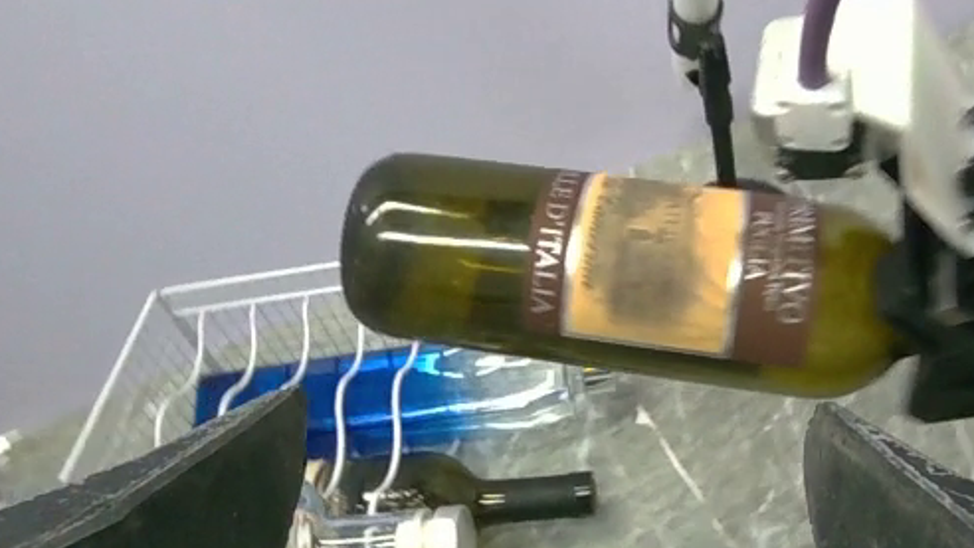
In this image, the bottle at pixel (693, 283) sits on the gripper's right.
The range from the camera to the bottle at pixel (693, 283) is 291 mm.
